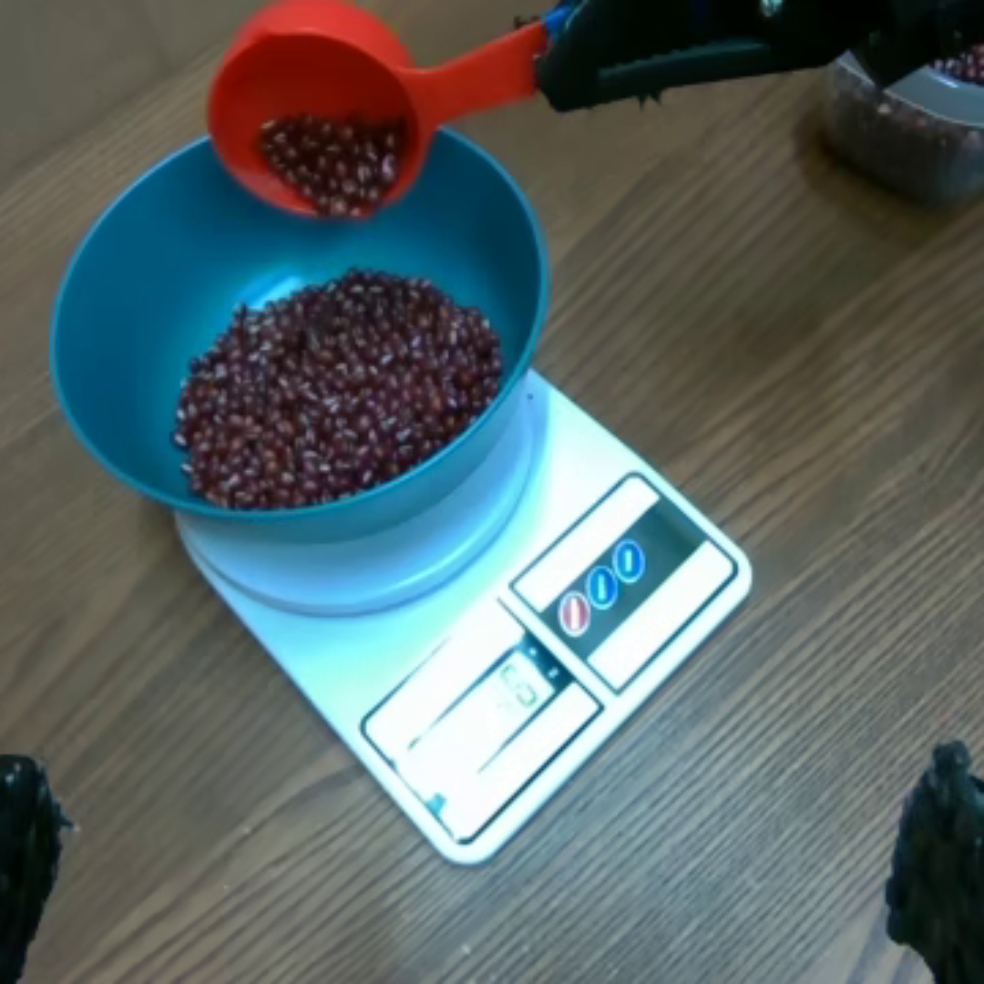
* **end effector tip to the scale @ (553, 671) distance (inches):** 8.8
